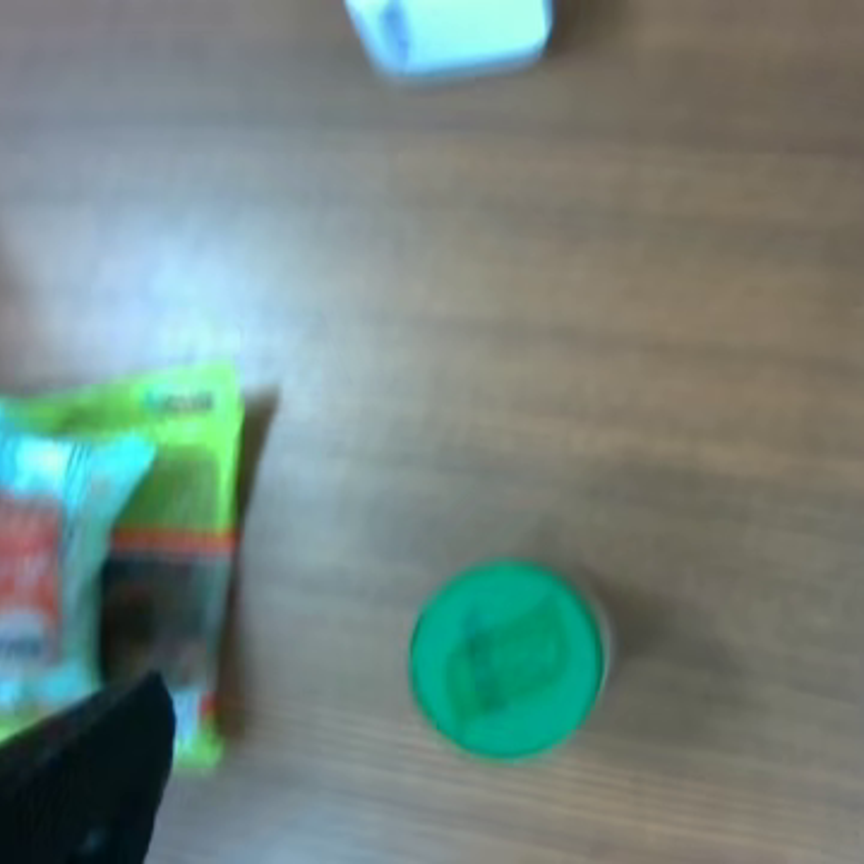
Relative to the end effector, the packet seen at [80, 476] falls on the left.
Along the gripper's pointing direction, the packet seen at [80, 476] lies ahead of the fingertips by 227 mm.
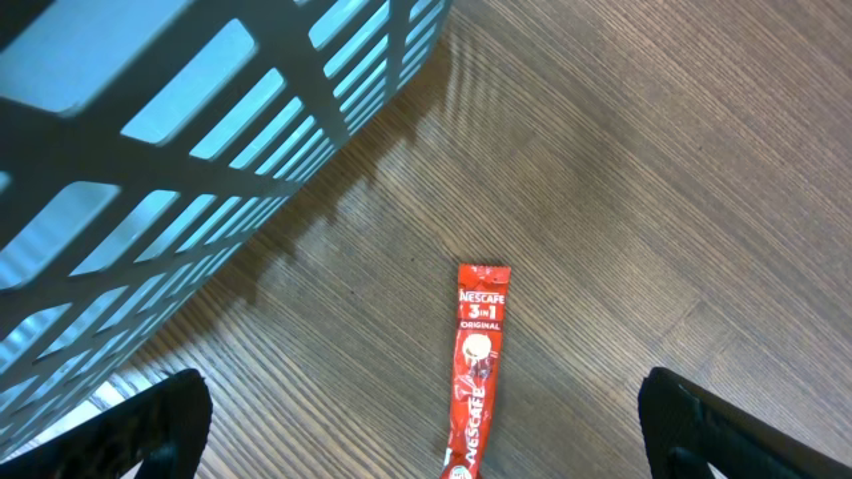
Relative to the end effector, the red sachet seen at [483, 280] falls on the right.
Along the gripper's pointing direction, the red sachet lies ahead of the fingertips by 174 mm.
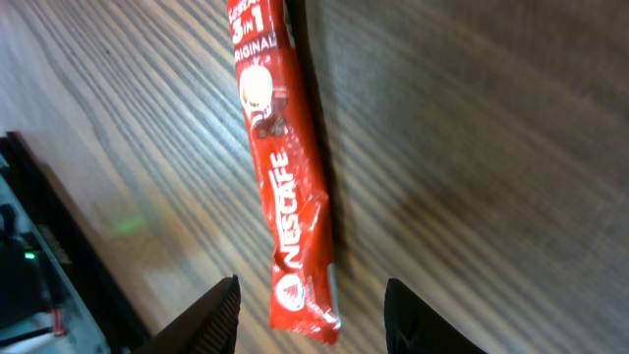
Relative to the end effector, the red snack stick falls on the left.
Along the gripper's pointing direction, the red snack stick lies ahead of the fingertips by 45 mm.
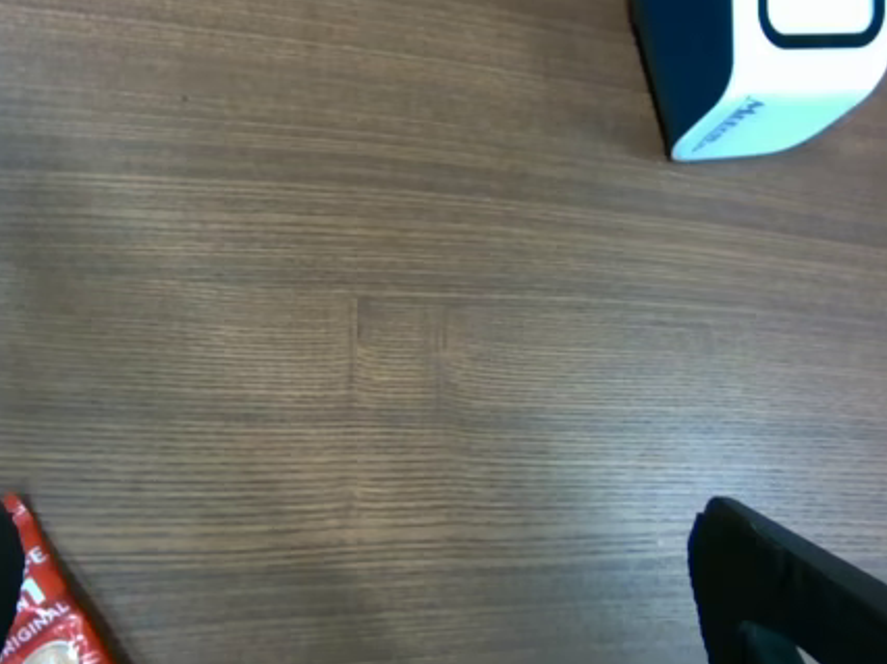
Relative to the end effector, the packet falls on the left.
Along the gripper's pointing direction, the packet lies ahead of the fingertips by 67 mm.
